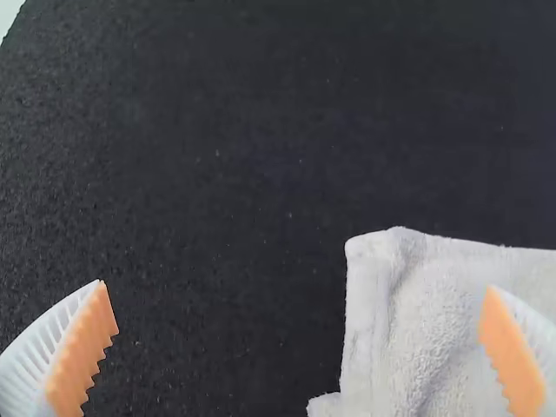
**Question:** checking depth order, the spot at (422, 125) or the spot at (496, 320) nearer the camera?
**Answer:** The spot at (496, 320).

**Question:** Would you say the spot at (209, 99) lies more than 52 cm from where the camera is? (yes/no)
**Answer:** No.

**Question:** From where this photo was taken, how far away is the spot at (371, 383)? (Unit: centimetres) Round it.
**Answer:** 19 cm.

